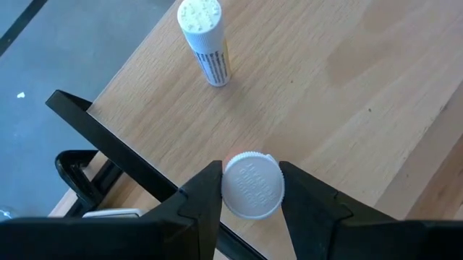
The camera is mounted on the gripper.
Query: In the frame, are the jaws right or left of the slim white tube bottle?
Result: Right.
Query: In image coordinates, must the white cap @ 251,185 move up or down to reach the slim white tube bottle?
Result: Up.
